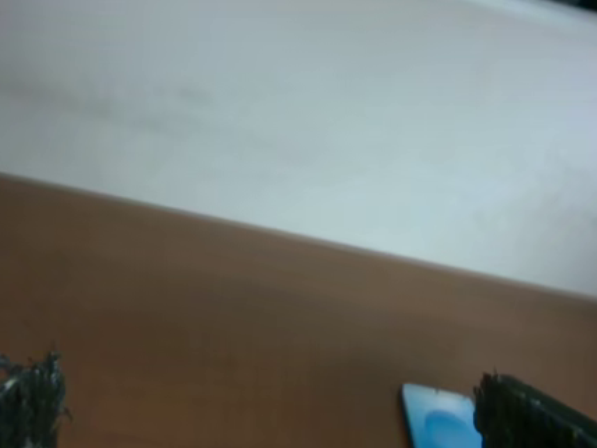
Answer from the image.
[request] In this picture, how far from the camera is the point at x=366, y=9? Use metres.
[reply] 0.556 metres
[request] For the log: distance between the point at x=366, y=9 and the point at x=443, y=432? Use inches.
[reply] 18.7 inches
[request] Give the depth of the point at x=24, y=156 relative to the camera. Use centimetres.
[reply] 60.5 centimetres
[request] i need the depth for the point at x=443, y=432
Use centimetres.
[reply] 40.6 centimetres
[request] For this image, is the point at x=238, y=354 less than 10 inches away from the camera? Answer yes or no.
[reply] No
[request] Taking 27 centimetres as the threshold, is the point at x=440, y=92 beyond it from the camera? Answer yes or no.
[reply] Yes
